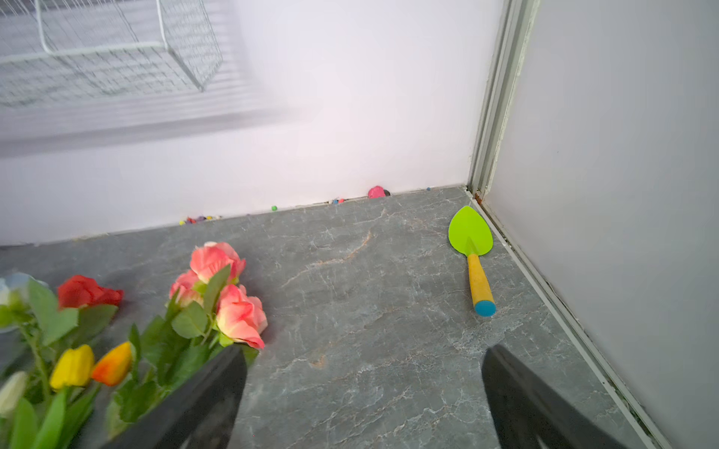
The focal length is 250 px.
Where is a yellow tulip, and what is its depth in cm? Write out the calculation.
Location: (73, 368)
Endpoints: (68, 349), (74, 386)
Apparent span = √((74 - 68)² + (386 - 349)²) = 37 px
Real span ≈ 4.6 cm
Distance from the camera = focal length · real span / apparent span = 250 · 4.6 / 37 = 31.1 cm
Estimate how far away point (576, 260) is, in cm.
35.5
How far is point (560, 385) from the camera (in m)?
0.276
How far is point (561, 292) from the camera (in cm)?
36.9
